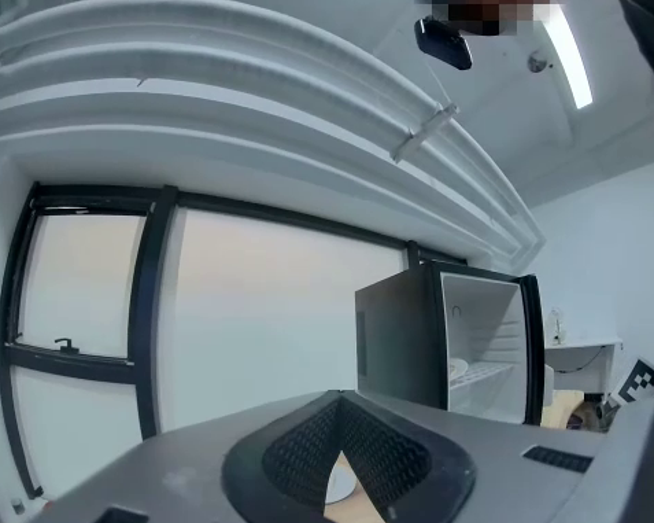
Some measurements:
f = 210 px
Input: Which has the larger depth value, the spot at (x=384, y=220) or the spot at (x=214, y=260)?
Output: spot at (x=384, y=220)
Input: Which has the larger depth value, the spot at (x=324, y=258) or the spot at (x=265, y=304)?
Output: spot at (x=324, y=258)
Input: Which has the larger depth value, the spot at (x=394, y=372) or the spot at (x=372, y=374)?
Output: spot at (x=372, y=374)
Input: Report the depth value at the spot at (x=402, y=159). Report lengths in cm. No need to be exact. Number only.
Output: 105
